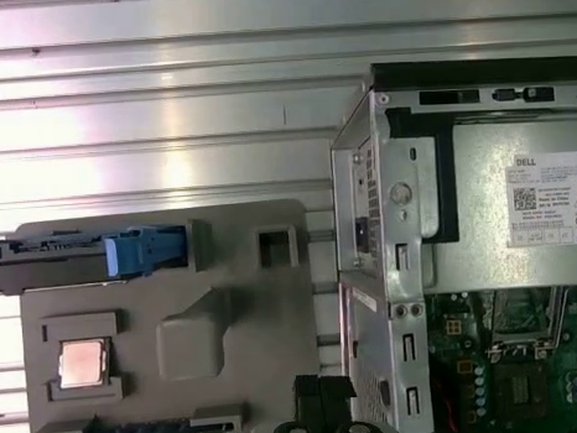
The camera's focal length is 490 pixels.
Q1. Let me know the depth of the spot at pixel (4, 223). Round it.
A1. approx. 0.37 m

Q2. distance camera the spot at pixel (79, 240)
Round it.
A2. approx. 0.22 m

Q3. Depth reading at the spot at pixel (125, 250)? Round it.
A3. approx. 0.22 m

